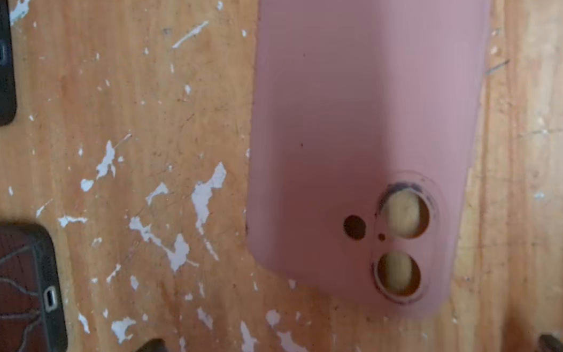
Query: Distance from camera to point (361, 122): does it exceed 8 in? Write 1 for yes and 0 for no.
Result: 0
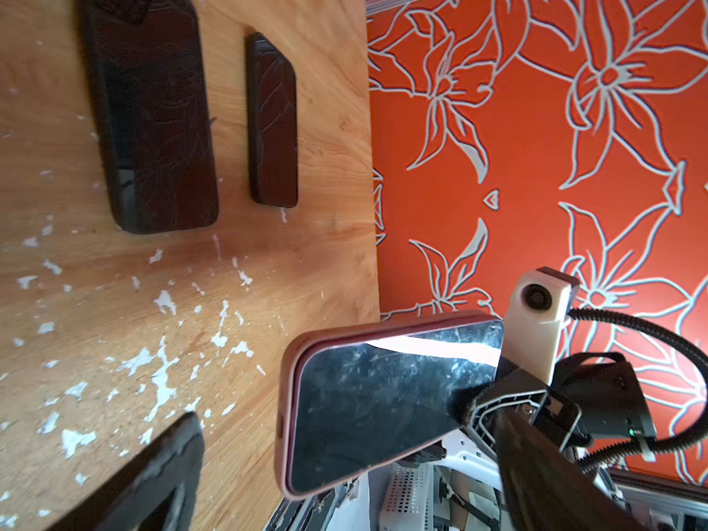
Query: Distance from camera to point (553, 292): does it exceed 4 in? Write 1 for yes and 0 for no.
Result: 1
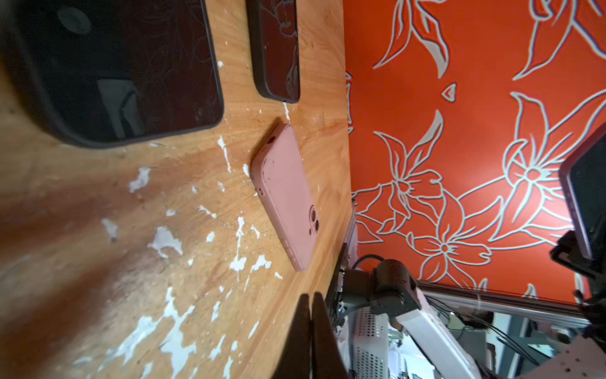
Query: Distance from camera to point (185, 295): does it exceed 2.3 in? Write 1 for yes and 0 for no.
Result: 1
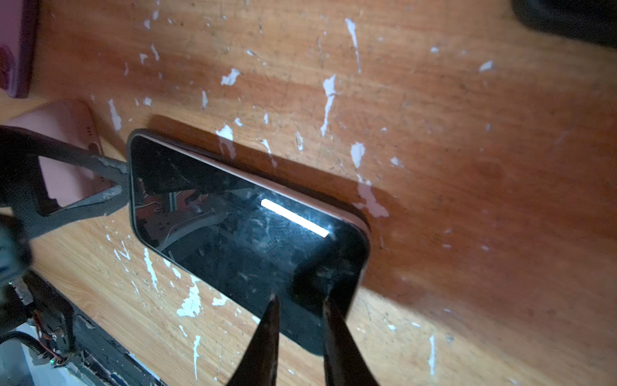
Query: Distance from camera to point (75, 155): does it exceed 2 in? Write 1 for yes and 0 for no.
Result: 1
